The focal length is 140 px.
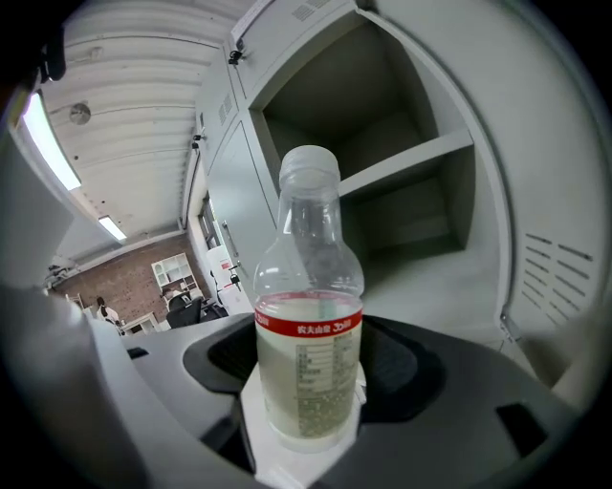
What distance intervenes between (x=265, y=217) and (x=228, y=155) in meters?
0.195

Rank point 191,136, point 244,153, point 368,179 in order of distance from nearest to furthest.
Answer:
point 368,179
point 244,153
point 191,136

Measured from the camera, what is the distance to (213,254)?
1471 mm

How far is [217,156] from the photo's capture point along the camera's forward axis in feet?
1.027

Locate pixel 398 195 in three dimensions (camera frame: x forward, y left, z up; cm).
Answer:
(44.3, -31.2, 17.4)

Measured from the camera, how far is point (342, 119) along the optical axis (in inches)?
13.40

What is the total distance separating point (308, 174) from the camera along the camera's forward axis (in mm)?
75

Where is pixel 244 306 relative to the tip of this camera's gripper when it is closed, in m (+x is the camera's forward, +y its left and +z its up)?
(1.396, 0.734, -0.648)

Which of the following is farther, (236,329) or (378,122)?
(378,122)

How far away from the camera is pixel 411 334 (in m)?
0.048

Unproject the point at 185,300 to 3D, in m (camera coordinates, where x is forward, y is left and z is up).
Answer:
(1.267, 1.375, -0.619)

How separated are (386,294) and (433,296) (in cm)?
8.3

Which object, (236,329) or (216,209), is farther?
(216,209)

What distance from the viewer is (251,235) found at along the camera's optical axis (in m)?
0.301

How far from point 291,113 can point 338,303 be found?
0.407 m

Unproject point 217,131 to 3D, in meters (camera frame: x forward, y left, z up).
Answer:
(0.286, 0.243, 0.303)

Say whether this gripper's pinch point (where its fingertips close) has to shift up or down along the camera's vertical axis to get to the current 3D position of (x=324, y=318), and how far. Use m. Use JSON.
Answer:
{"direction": "up", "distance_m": 0.022}

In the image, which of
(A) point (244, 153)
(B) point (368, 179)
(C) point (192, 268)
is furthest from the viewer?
(C) point (192, 268)

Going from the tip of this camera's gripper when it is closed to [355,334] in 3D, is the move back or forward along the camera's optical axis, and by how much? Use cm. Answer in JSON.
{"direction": "back", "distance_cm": 4.3}

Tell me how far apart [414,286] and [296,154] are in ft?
0.925

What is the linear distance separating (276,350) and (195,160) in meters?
2.615

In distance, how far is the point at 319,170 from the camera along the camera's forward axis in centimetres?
7.6

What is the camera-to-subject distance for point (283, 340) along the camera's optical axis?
0.181 ft

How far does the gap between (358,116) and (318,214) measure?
47.5 centimetres

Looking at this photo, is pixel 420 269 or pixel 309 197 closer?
pixel 309 197

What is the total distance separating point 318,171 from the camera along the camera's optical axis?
76 millimetres

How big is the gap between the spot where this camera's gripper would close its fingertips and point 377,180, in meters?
0.188
